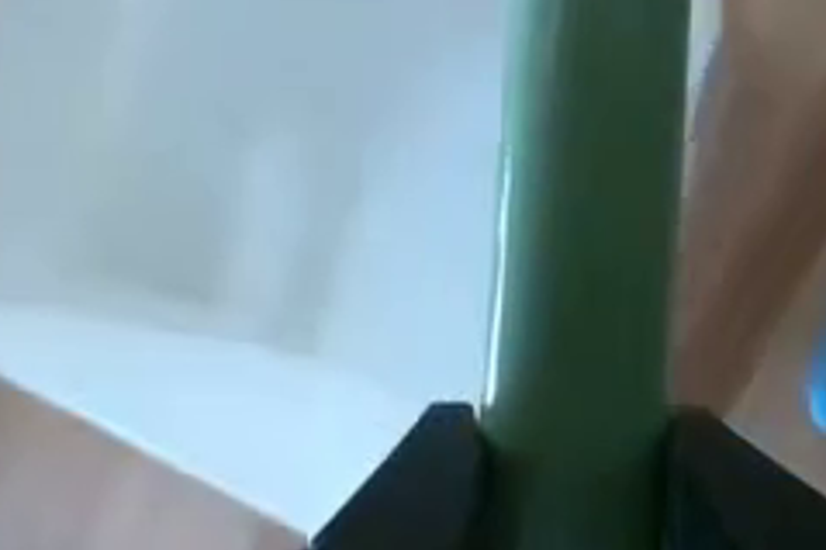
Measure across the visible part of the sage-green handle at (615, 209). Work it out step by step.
Actual size ≈ 1.5 cm
Endpoints: (504, 203), (680, 213)
Size in the image = √((680 - 504)² + (213 - 203)²) = 176 px
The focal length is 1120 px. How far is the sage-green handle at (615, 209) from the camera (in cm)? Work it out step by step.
Depth = focal length × actual size / size in the image = 1120 × 1.5 / 176 = 9.5 cm
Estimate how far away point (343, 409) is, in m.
0.31
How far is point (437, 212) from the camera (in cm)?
30.1
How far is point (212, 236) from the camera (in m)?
0.33
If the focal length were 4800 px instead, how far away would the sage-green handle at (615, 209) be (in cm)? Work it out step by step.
Depth = focal length × actual size / size in the image = 4800 × 1.5 / 176 = 40.9 cm
